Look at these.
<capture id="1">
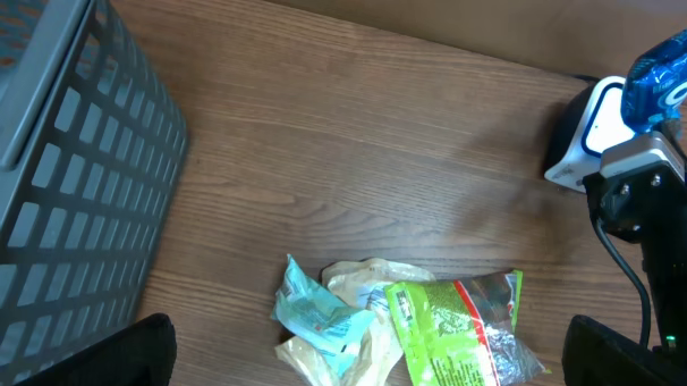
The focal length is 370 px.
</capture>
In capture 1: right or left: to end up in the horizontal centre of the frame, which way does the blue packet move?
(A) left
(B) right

A

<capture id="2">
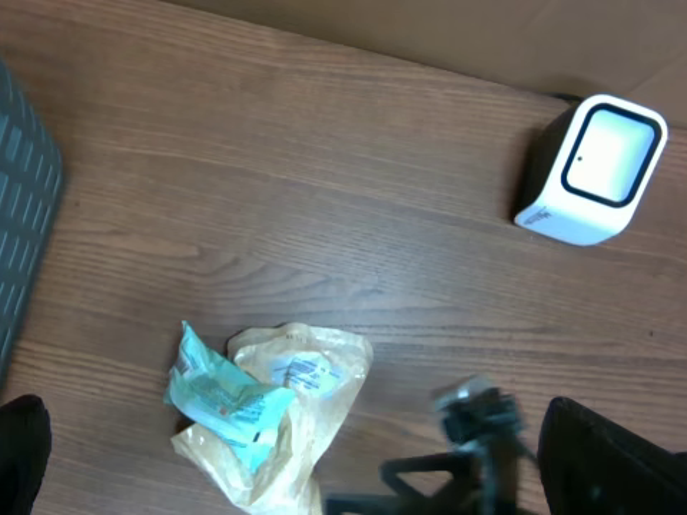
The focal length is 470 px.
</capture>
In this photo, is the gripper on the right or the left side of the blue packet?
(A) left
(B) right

B

